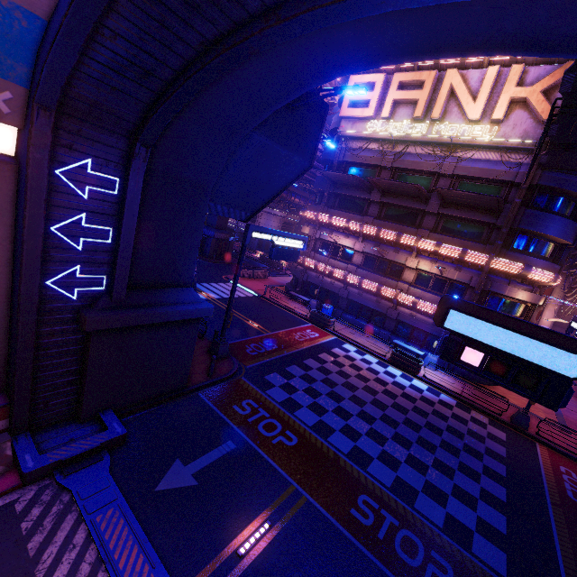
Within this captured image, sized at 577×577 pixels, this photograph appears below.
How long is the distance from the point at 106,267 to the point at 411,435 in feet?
48.3

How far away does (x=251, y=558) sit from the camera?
7.23 metres

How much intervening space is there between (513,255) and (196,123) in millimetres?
22371

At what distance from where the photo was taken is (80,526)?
6.91 metres

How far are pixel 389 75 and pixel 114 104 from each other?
2538 cm

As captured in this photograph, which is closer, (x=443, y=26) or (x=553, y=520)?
(x=443, y=26)

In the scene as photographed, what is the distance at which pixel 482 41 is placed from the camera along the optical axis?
5172mm

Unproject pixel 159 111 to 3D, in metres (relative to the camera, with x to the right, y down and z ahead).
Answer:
(-3.17, -4.35, 7.08)

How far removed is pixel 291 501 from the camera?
29.5 feet

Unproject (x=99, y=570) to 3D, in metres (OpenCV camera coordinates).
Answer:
(-4.09, 6.10, 6.25)

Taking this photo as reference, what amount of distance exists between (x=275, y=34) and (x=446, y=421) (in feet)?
60.8

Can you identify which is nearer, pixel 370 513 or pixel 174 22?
pixel 174 22

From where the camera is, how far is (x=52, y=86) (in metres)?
5.85

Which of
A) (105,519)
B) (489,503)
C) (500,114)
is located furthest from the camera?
(500,114)

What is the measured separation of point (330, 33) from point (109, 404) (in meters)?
12.2

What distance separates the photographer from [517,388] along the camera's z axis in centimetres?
682

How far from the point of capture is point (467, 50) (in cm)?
548

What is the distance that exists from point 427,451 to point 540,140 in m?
14.8

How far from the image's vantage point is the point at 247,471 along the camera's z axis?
31.4 feet

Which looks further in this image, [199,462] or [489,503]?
[489,503]

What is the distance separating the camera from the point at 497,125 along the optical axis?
20.0 meters

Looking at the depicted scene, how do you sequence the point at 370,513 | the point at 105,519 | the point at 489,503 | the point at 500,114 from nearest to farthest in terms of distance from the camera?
the point at 105,519
the point at 370,513
the point at 489,503
the point at 500,114

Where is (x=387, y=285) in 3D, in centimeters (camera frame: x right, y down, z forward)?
(883, -28, 2580)
